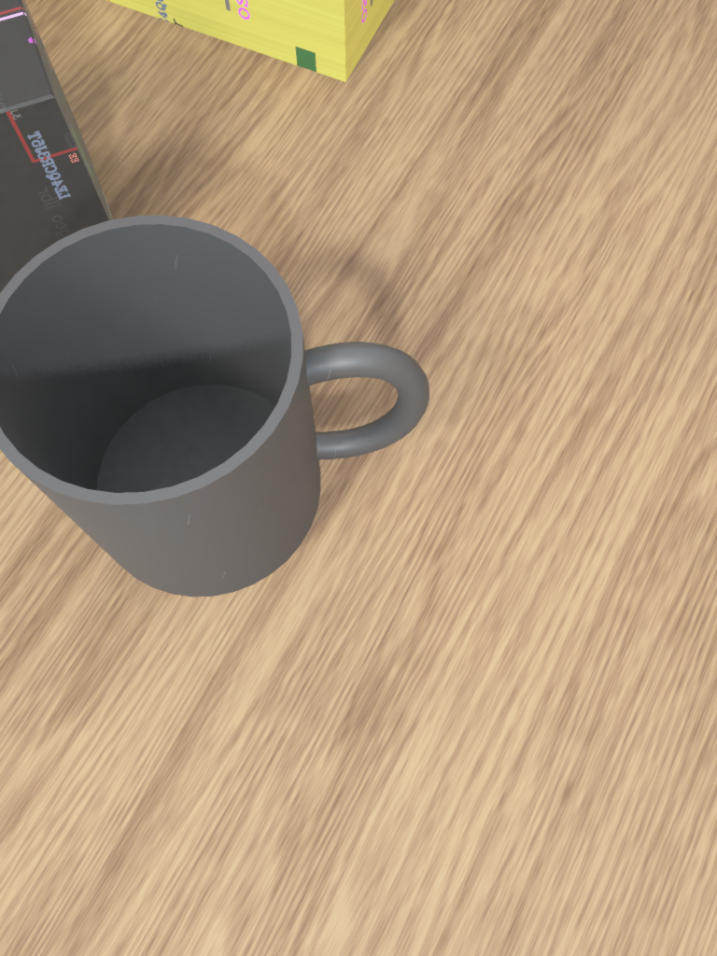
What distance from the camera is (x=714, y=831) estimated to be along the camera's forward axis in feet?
0.868

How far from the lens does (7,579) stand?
29.5 centimetres

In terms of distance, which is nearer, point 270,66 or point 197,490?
point 197,490

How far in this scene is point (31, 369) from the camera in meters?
0.241

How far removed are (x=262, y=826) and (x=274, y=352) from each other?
0.499 ft

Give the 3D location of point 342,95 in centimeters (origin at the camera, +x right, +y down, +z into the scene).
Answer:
(-0.7, -17.2, 37.3)

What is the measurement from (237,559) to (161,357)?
81 millimetres

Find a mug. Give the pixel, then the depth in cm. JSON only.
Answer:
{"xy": [175, 396], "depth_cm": 31.6}

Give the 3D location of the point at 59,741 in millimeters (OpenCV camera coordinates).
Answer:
(-99, 87, 275)

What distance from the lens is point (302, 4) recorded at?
347mm

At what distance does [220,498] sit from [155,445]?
0.347ft

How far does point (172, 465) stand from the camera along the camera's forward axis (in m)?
0.306

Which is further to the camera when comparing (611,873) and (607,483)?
(607,483)

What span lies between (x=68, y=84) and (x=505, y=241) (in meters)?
0.211

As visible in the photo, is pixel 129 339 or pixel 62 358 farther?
pixel 129 339

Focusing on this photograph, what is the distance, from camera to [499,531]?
0.300 metres

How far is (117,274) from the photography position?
0.245 metres

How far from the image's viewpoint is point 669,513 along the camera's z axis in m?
0.303
